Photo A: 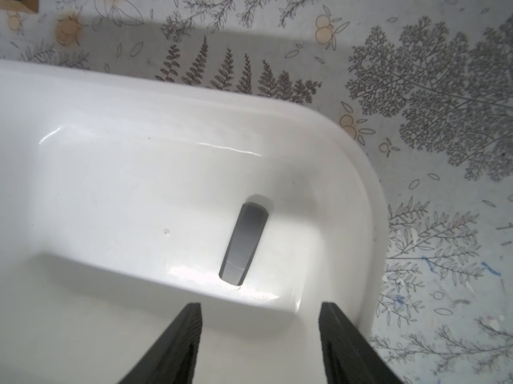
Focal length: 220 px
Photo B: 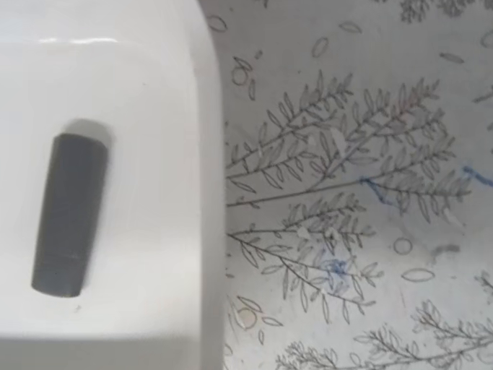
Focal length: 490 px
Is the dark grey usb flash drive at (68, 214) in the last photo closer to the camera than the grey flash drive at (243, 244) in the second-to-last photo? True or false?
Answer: false
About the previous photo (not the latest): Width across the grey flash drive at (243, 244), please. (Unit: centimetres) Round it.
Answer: 2 cm
